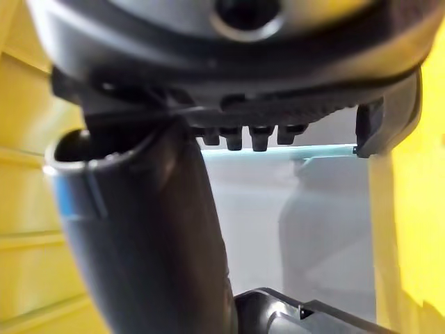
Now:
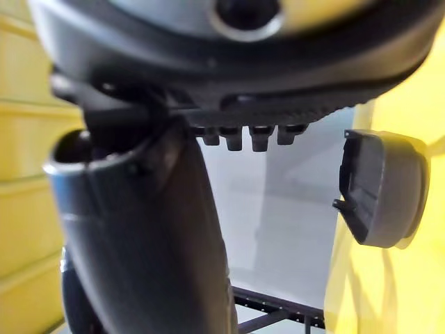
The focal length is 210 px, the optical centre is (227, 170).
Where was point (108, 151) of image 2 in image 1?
on the gripper
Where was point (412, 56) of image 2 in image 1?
on the gripper
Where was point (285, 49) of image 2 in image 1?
on the gripper
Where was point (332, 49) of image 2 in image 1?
on the gripper
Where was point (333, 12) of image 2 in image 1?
on the gripper
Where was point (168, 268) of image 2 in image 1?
on the gripper
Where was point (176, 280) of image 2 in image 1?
on the gripper
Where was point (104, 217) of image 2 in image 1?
on the gripper
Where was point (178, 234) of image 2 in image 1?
on the gripper
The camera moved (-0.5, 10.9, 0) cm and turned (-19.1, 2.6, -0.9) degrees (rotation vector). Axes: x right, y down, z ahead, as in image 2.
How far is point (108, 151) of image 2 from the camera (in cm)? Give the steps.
In image 1: it moves with the camera, so can't triangulate
Estimated depth ≈ 5.8 cm
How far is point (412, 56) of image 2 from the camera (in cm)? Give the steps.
In image 1: it moves with the camera, so can't triangulate
Estimated depth ≈ 5.7 cm
